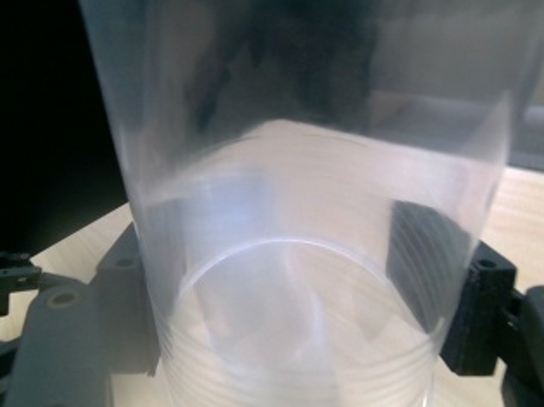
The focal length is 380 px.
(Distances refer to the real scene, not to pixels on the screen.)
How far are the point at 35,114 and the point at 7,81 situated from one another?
6.8cm

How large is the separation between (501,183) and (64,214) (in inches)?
29.58

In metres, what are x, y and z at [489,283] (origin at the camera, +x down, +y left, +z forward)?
(0.016, -0.043, 0.075)

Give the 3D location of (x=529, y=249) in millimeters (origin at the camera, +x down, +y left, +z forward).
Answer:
(41, -231, 347)

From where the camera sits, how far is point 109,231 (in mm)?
519

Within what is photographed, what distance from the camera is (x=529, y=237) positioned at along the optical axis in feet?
1.176

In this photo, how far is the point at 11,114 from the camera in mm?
632

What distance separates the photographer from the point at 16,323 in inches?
15.67

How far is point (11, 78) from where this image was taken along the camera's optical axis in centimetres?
61.8

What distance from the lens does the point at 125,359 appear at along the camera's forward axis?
77mm

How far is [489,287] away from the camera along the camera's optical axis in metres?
0.076

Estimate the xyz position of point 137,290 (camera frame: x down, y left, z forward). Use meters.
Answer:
(0.018, 0.027, 0.074)

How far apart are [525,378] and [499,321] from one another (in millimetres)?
11

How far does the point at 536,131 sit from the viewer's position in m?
1.647

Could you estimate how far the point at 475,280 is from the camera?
76 mm

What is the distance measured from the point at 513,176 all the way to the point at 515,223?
0.288ft

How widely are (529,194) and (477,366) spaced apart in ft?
1.314
